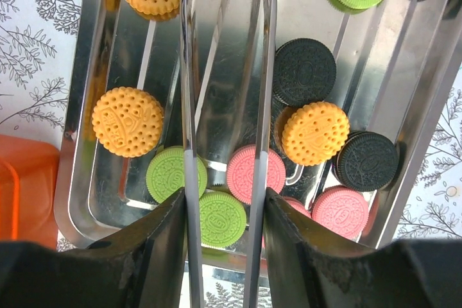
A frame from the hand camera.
how far is the hand from the shiny steel tray at (84,77) at the finger tips
1) 22.7 centimetres
2) 12.9 centimetres
3) 40.0 centimetres
2) 12.9 centimetres
Determine if the end effector, advanced 10 centimetres along its pointing direction, would still be short of the cookies at (315,133).
1) Yes
2) No
2) No
How far should the hand move laterally to line up with the cookies at (315,133)?
1) left by 6.1 centimetres
2) right by 6.1 centimetres
2) right by 6.1 centimetres
